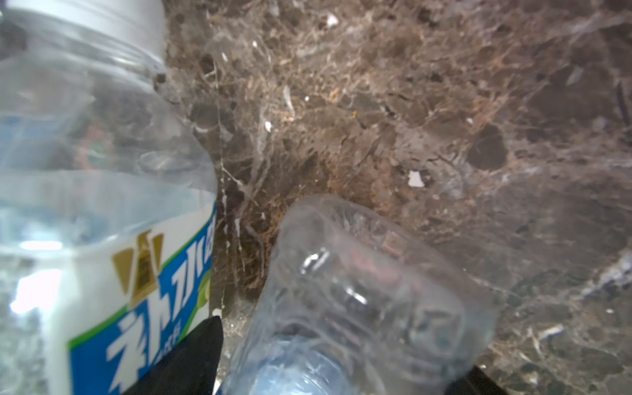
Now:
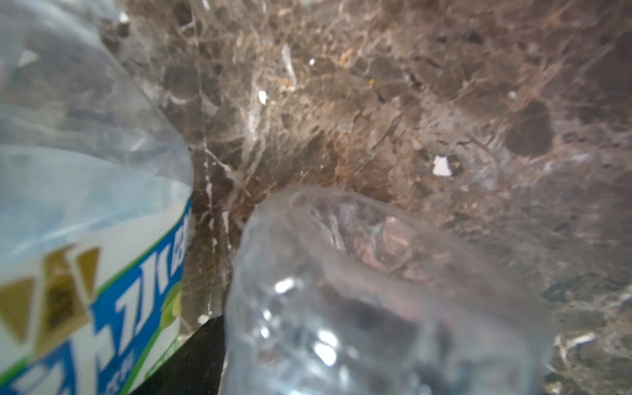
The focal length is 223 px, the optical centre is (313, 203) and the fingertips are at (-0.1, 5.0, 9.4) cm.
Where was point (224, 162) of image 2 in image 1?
[237, 178]
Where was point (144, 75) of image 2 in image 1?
[176, 111]
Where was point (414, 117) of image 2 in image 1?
[390, 139]
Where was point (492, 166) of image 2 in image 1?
[458, 178]
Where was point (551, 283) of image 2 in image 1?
[519, 279]
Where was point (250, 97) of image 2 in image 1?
[258, 126]
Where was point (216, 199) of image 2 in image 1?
[229, 208]
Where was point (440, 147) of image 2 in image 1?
[413, 163]
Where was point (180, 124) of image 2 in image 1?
[205, 147]
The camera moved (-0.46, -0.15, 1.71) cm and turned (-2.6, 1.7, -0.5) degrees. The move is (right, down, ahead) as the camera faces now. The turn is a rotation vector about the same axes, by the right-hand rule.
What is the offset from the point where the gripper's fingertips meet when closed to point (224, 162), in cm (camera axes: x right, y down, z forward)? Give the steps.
Match in image 1: (237, 178)
Lens distortion: small
Without the rotation = (237, 178) rotated by (2.6, -1.7, 0.5) degrees = (229, 167)
Shift in x = 229 − 224 = 5 px, too small to triangulate
Depth by eye ≈ 8.2 cm
Right of the camera = (x − centre x) × depth / focal length = (224 − 313) × 8.2 / 223 = -3.3 cm
Down from the camera = (y − centre y) × depth / focal length = (162 − 203) × 8.2 / 223 = -1.5 cm
From the fingertips = (right, down, depth) − fingertips = (-3.3, -1.5, 8.2) − (-0.1, 5.0, 9.4) = (-3.2, -6.5, -1.2) cm
Between the fingers? no
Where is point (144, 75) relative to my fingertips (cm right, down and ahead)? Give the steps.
Match in image 1: (176, 111)
Lens distortion: small
Without the rotation = (176, 111) rotated by (2.6, -1.7, 0.5) degrees = (165, 96)
Shift in x = 165 − 144 = 21 px
Pixels from centre = 165 − 313 = -148 px
Depth = (focal length × move right − pixels from centre × move ahead) / shift = (223 × (-0.46) − (-148) × 1.71) / 21 = (-102.58 − (-253.08)) / 21 = 150.5 / 21 = 7.2 cm
Right of the camera ≈ -5.4 cm
Down from the camera ≈ -3.9 cm
From the fingertips = (right, down, depth) − fingertips = (-5.4, -3.9, 7.2) − (-0.1, 5.0, 9.4) = (-5.3, -8.9, -2.2) cm
Between the fingers? no
